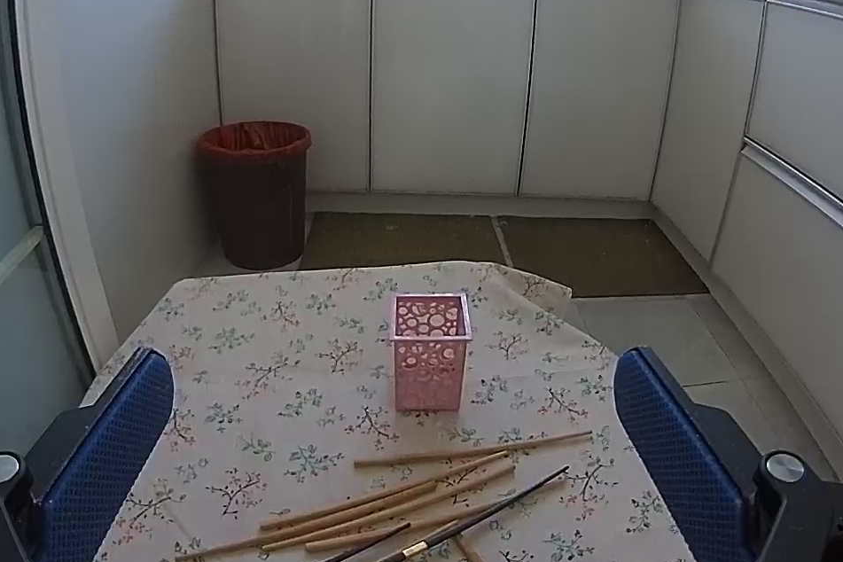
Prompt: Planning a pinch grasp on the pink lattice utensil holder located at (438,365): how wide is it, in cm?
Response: 7cm.

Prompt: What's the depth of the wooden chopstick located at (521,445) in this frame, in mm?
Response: 493mm.

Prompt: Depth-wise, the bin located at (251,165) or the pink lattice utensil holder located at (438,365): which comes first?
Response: The pink lattice utensil holder.

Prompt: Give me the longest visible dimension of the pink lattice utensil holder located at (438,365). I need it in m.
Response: 0.12m.

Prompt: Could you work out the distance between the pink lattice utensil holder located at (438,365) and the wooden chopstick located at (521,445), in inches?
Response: 5in.

